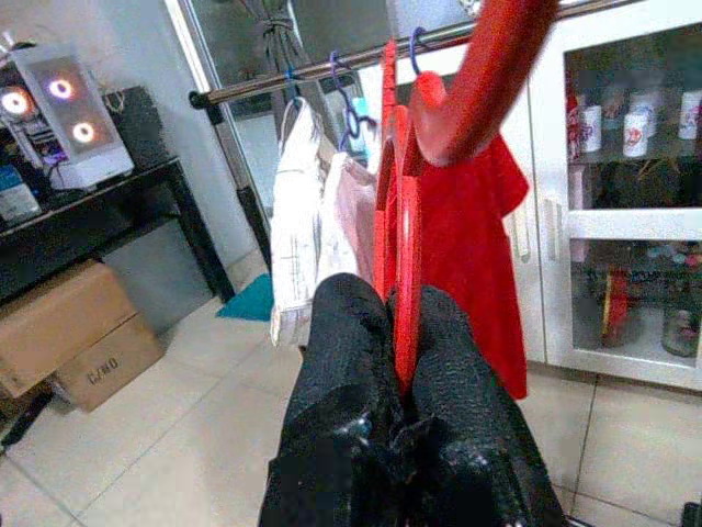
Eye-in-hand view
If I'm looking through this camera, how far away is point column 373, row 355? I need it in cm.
7 centimetres
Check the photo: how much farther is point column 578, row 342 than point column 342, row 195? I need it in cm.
59 centimetres
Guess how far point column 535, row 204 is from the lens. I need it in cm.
94 centimetres
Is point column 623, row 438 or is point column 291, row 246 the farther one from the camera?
point column 623, row 438
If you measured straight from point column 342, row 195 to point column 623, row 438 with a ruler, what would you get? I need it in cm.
88 centimetres
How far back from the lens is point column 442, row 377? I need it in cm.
7 centimetres
